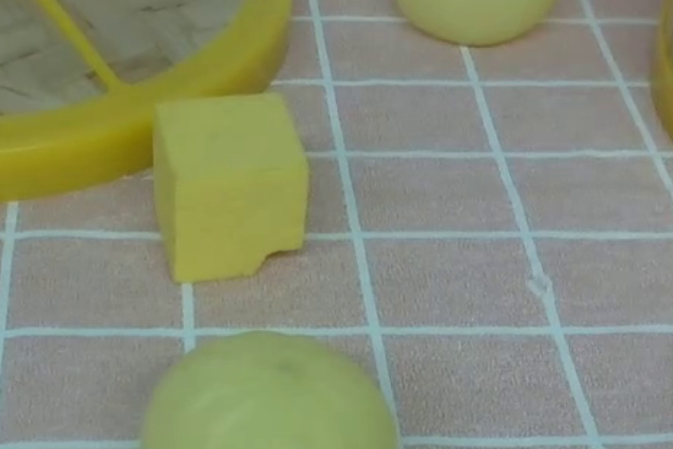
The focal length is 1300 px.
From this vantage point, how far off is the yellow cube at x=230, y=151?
around 33.1 cm
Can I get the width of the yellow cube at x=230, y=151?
around 3.9 cm
